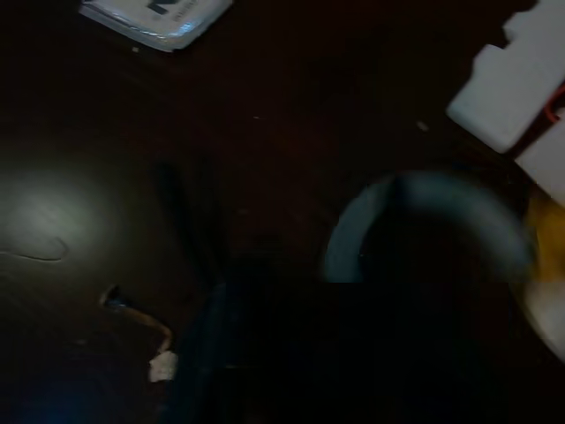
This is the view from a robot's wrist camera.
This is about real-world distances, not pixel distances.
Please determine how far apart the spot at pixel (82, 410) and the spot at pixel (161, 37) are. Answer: 12.6 centimeters
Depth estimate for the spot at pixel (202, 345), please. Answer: 6.5 centimeters
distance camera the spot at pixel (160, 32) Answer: 13.6 centimeters
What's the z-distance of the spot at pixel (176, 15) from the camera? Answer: 13.9 centimeters
